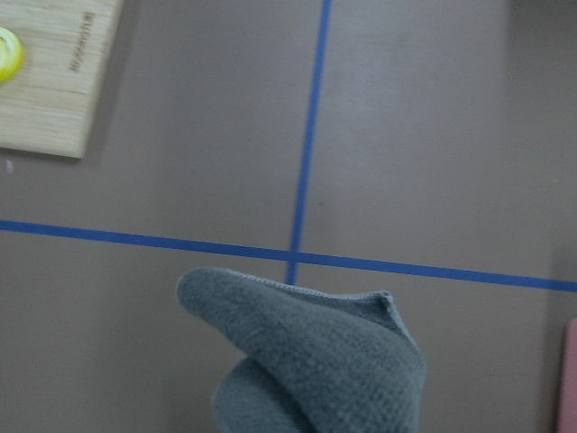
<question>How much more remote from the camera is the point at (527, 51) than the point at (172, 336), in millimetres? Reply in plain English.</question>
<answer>It's 62 mm farther away.</answer>
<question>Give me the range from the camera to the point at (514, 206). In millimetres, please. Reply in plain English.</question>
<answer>It's 432 mm away.</answer>
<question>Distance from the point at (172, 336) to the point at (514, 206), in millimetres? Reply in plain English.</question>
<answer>Looks like 369 mm.</answer>
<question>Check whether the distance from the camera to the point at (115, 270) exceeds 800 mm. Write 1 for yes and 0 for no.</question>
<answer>0</answer>
